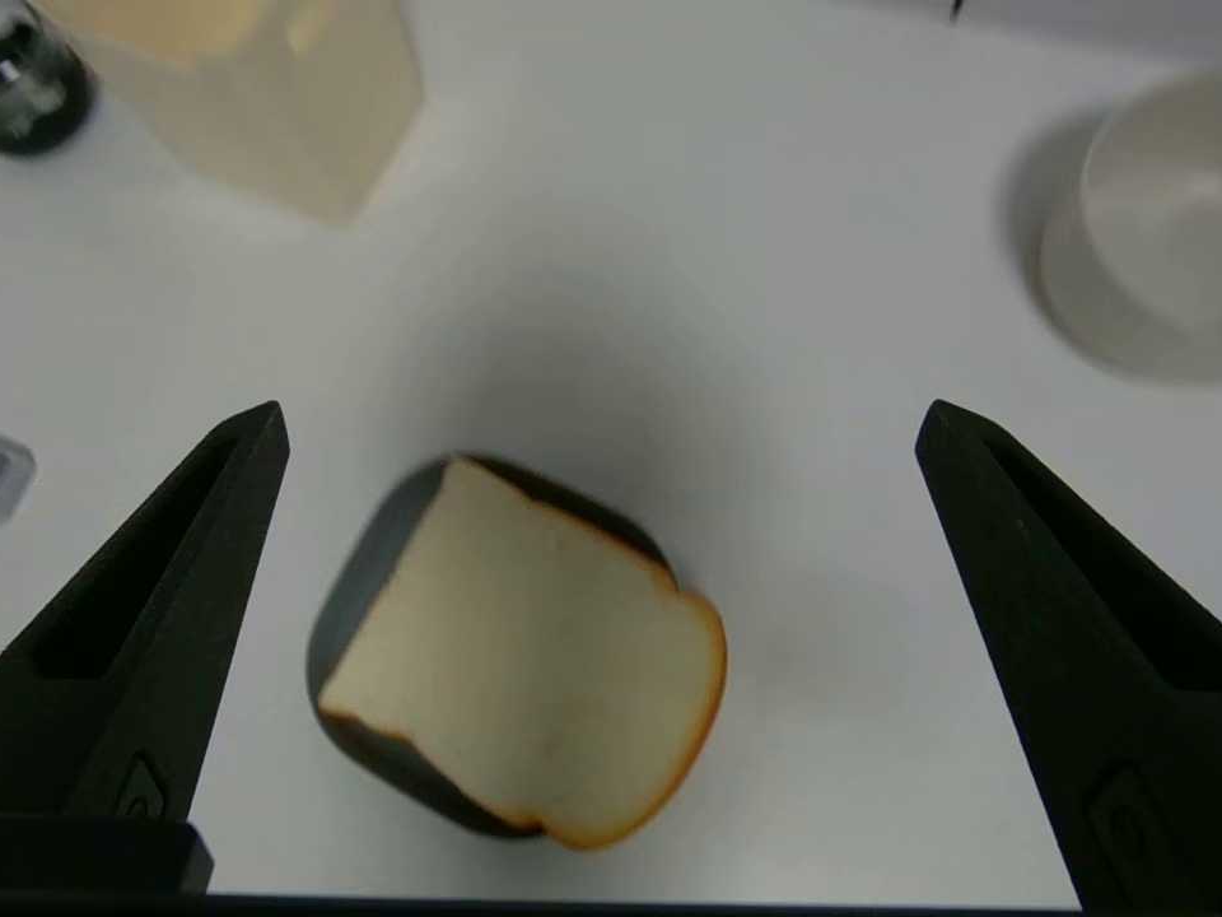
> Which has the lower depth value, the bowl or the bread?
the bread
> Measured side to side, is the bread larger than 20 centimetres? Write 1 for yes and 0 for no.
0
